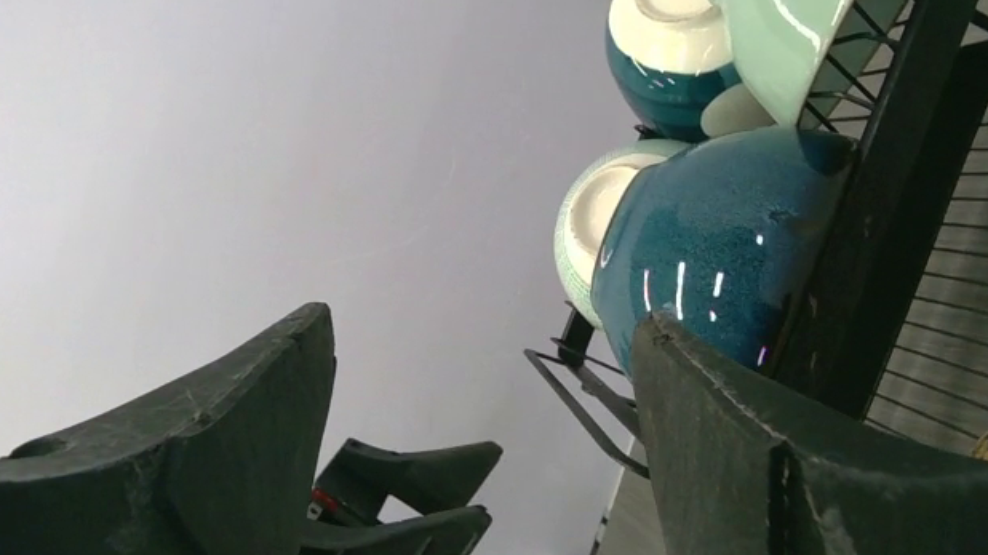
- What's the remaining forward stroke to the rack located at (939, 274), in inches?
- 7.9 inches
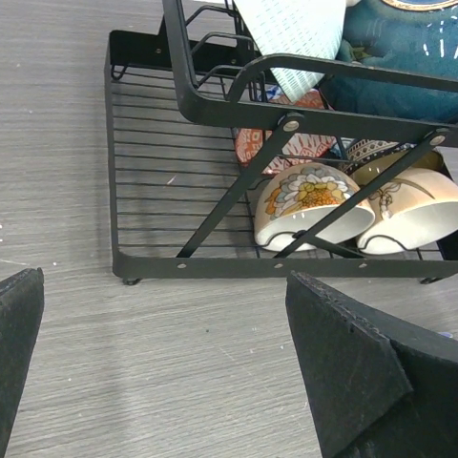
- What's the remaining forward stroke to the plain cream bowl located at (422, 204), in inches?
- 7.5 inches
